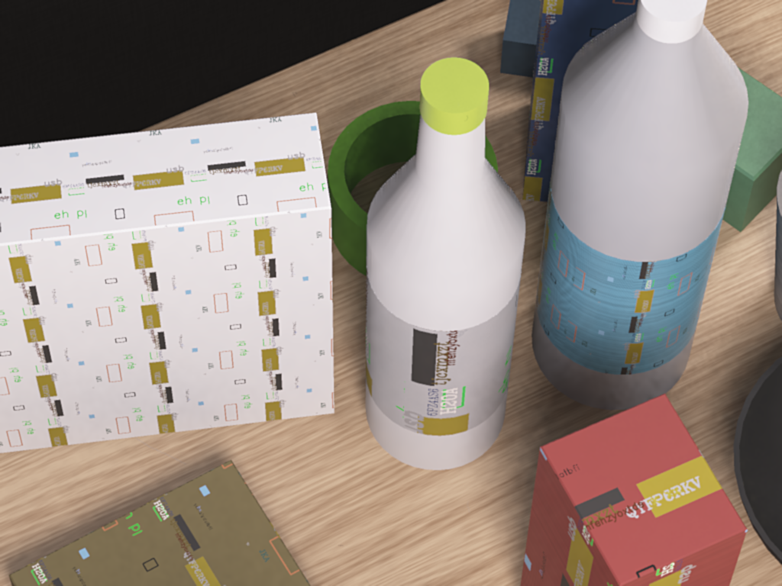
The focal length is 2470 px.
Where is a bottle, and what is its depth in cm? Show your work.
Location: (442, 284)
Opposite edges: (366, 262), (520, 264)
Size in pixels = √((520 - 366)² + (264 - 262)²) = 154 px
Actual size ≈ 7.4 cm
Depth = focal length × actual size / size in pixels = 2470 × 7.4 / 154 = 118.7 cm
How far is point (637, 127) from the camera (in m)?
1.132
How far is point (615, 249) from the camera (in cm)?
120.3
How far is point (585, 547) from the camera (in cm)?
111.8
